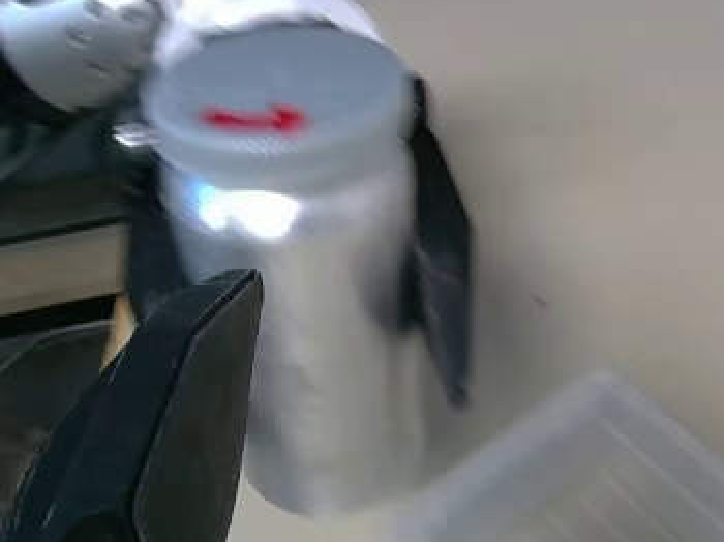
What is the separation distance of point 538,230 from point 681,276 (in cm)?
7.4

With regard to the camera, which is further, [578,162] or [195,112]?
[578,162]

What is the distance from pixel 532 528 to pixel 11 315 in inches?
39.45

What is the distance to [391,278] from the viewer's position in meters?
0.182

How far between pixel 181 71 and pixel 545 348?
0.214 metres

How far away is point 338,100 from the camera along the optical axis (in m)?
0.166

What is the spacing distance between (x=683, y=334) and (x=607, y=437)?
0.073 metres

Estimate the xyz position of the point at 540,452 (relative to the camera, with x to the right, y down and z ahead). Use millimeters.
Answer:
(62, 62, 278)

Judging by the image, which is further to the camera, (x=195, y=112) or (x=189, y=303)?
(x=195, y=112)

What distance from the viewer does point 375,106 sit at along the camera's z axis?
0.162 metres

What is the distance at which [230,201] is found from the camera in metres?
0.163

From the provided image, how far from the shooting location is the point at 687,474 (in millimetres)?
282

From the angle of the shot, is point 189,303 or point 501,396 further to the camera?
point 501,396

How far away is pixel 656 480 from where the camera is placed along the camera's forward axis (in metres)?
0.284

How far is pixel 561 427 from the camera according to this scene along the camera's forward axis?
11.09 inches

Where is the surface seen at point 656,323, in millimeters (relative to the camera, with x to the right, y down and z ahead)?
(126, 23, 342)

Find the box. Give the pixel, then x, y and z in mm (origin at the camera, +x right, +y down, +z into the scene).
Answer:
(605,512), at (85, 84, 282)

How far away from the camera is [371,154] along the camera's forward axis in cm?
16.3
